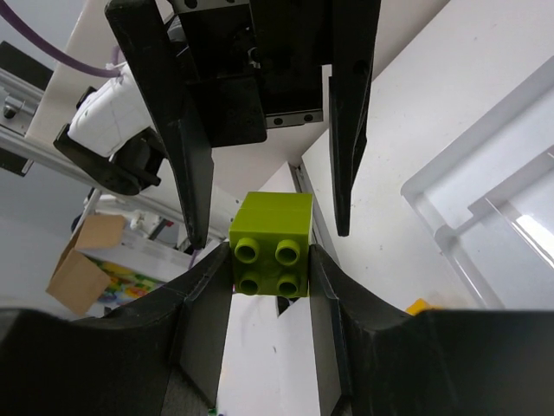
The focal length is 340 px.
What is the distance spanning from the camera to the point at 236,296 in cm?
82.4

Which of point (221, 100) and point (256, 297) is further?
point (256, 297)

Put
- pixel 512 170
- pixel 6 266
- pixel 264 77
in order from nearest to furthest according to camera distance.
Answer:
1. pixel 264 77
2. pixel 512 170
3. pixel 6 266

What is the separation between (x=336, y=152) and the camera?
16.8 cm

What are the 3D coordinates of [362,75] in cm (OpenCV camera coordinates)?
(3.7, -6.1, 16.0)

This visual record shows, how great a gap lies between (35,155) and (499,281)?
0.901 metres

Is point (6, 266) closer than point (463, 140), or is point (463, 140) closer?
point (463, 140)

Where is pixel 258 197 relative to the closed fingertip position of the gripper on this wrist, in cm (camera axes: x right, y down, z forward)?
(-0.6, -2.3, 0.6)

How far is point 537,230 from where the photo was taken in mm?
385

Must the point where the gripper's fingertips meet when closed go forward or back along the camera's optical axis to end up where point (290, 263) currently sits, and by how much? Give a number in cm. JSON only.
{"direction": "back", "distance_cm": 1.9}

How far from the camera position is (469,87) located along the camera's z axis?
1.819 ft

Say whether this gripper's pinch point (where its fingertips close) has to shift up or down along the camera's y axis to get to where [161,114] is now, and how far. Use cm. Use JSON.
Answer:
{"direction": "up", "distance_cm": 6.4}

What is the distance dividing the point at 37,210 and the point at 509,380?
8.500ft

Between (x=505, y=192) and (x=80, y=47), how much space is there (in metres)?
0.770

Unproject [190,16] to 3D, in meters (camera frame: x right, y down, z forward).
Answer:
(-0.047, -0.095, 0.169)

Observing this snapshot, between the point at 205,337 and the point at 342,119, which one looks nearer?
the point at 205,337

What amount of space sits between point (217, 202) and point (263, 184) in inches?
15.64

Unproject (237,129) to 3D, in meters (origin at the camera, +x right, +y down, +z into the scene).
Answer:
(-0.030, -0.048, 0.216)

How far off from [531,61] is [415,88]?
201 mm

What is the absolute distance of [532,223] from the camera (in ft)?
1.284

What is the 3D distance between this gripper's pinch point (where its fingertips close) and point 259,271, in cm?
1.4

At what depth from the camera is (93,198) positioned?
1.000 metres

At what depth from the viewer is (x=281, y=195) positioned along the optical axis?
155 millimetres

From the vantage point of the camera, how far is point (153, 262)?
0.904 metres

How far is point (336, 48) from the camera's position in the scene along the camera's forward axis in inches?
6.07

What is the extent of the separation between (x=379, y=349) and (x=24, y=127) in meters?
1.146

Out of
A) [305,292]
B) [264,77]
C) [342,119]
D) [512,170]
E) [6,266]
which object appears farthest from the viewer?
[6,266]
